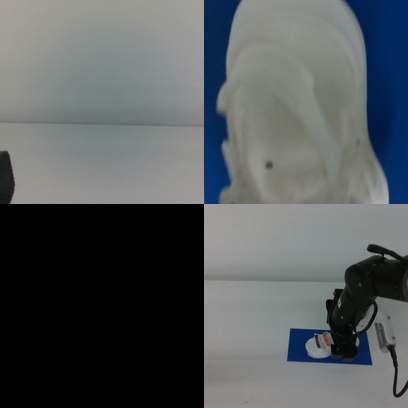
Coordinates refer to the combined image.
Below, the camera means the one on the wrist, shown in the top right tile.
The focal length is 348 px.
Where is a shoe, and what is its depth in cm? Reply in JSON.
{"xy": [300, 124], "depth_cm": 12.6}
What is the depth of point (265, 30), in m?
0.12
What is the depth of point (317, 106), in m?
0.12
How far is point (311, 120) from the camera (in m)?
0.13
